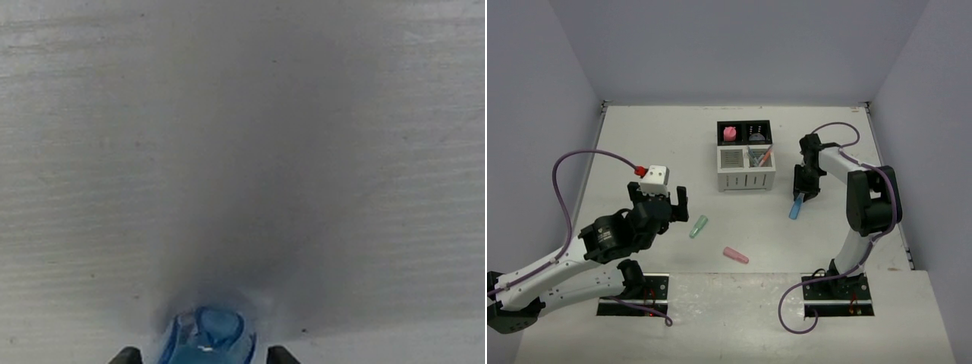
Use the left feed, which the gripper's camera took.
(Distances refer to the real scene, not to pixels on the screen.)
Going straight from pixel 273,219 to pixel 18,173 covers 0.053 metres.
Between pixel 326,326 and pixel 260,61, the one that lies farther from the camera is pixel 326,326.
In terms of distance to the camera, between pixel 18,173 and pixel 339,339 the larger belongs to pixel 339,339.
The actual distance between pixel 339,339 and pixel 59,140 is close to 0.081 metres.
